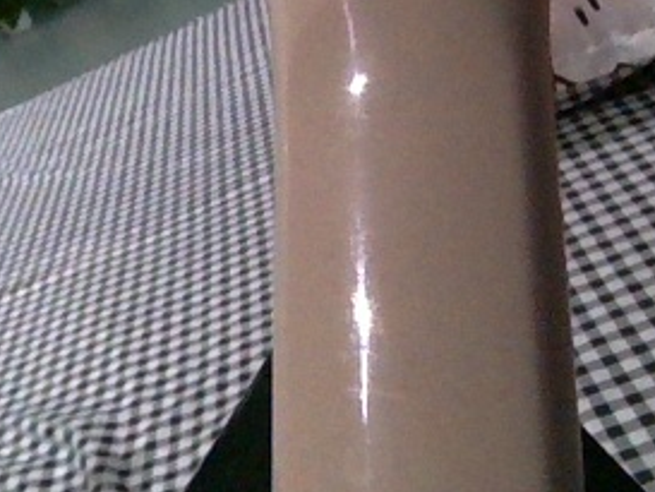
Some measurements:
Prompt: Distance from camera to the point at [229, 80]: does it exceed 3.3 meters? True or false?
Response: False

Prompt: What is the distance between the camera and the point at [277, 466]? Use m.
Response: Roughly 0.074 meters from the viewpoint.

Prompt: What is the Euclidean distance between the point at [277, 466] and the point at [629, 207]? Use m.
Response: The distance is about 0.750 meters.

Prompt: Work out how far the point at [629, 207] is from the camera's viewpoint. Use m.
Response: 0.779 meters.

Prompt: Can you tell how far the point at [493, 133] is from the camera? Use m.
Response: It's about 0.074 meters away.

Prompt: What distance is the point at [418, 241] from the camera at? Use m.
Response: Its depth is about 0.072 meters.

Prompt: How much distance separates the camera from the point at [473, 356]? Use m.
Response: Estimated at 0.070 meters.

